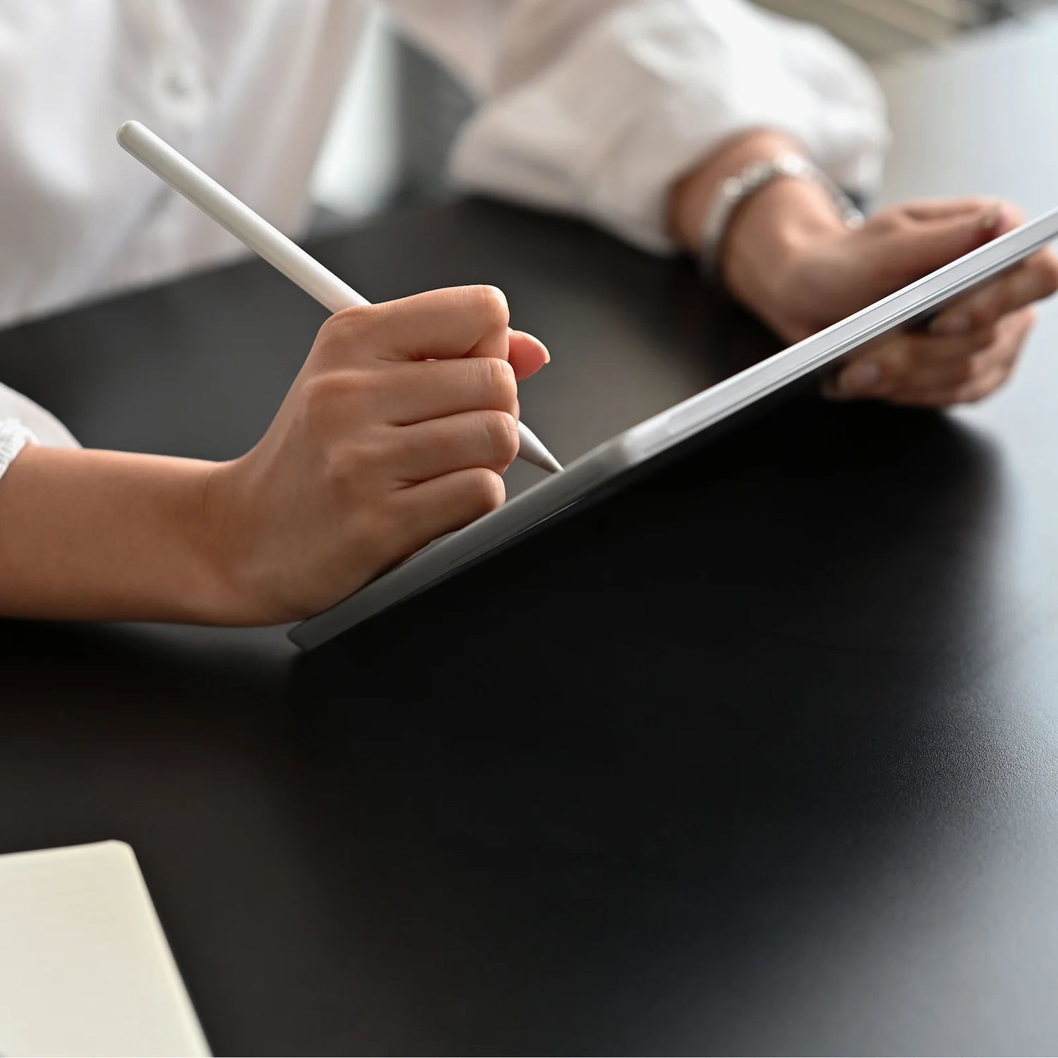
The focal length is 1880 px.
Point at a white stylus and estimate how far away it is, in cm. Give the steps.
Position in the image: (266, 242)
Edge pixels: (120, 128), (558, 467)
Size in pixels = sqrt((558 - 120)^2 + (467 - 128)^2) = 554 px
Actual size: about 15.5 cm
Depth = focal length * actual size / size in pixels = 1880 * 15.5 / 554 = 52.6 cm
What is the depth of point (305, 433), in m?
0.52
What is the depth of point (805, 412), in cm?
67.4
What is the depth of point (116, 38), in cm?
75.8
